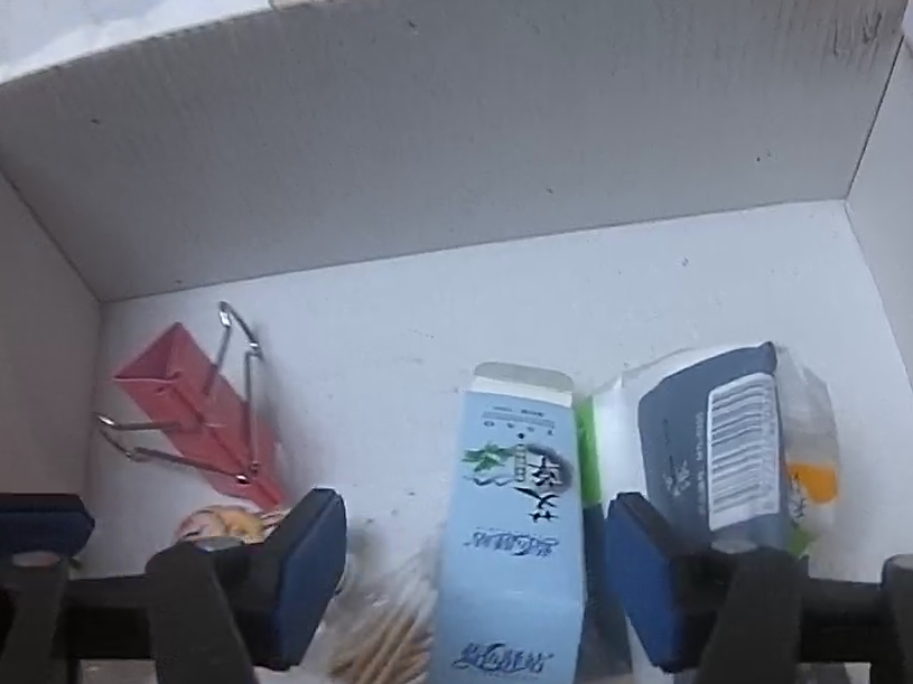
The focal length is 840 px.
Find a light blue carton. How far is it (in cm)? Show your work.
Pixel: (511, 549)
Opposite edges: (443, 543), (583, 558)
Apparent span = sqrt((583 - 443)^2 + (558 - 543)^2) = 141 px
Actual span ≈ 3.1 cm
Depth = focal length * actual span / apparent span = 840 * 3.1 / 141 = 18.5 cm
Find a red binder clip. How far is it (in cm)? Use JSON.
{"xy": [213, 428], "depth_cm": 21.1}
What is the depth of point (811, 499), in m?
0.17
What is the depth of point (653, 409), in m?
0.20
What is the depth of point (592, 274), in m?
0.27
